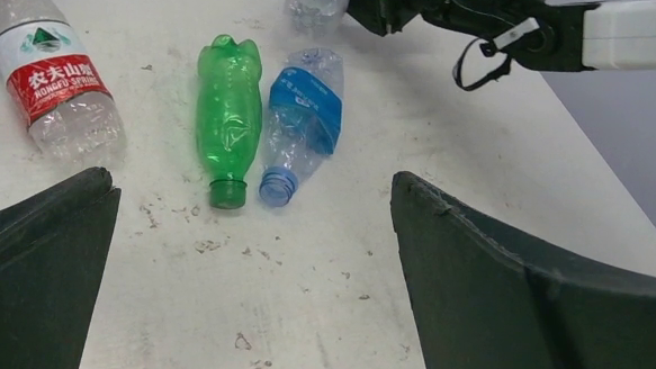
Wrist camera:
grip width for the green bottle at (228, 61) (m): 0.06
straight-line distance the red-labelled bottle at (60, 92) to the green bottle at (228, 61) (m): 0.15
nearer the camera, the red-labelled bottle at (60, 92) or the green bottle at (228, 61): red-labelled bottle
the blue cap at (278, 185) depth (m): 0.42
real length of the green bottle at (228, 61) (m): 0.16
